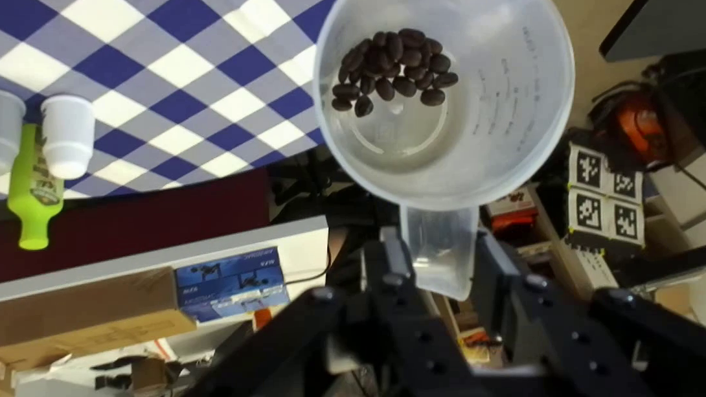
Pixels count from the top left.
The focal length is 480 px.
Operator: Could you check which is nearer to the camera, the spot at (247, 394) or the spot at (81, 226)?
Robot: spot at (247, 394)
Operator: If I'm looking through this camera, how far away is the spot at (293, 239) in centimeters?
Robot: 93.1
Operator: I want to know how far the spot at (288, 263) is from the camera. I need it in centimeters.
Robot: 103.1
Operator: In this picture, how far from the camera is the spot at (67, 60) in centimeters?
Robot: 38.6
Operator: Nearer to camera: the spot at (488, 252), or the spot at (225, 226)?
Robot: spot at (488, 252)
